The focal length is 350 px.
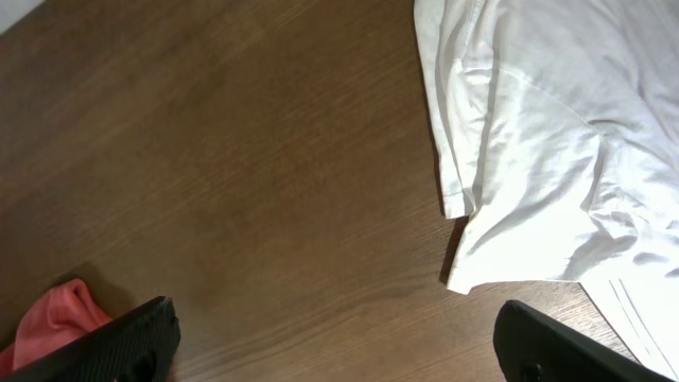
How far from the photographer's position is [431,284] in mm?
322

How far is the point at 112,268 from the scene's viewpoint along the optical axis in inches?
14.32

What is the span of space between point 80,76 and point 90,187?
112mm

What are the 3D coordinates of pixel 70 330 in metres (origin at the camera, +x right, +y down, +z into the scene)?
(-0.281, 0.149, 0.360)

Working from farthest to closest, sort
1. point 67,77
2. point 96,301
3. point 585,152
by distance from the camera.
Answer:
point 96,301
point 67,77
point 585,152

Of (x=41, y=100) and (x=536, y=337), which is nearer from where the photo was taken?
(x=536, y=337)

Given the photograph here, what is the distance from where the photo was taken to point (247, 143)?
12.99 inches

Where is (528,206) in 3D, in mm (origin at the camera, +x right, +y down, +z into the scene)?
(166, 14, 295)

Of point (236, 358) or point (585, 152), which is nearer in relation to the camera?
point (585, 152)

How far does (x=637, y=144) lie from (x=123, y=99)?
0.47 m

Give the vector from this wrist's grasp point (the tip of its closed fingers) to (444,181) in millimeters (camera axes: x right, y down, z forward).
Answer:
(96, -42, 212)

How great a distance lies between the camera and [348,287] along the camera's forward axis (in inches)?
13.08

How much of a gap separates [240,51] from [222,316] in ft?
0.86

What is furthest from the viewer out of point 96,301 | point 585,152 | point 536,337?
point 96,301

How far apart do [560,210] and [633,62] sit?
0.13 m

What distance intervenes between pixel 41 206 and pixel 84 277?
89mm

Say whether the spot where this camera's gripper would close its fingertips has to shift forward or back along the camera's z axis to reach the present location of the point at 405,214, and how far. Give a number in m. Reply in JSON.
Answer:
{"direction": "forward", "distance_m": 0.223}

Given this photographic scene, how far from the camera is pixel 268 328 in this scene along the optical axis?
34.7 cm

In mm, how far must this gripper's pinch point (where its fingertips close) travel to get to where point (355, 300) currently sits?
249

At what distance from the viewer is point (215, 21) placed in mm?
321

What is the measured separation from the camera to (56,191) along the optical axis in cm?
36.3

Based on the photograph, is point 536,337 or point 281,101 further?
point 281,101

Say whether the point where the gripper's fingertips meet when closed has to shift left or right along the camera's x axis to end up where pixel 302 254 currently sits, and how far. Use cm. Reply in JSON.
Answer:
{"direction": "left", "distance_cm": 3.2}

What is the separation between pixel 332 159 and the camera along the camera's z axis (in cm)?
32.1

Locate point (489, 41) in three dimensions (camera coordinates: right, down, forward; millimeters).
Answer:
(130, -125, 290)

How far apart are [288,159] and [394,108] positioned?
109 mm

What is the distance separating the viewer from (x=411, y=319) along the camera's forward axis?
32.8 centimetres
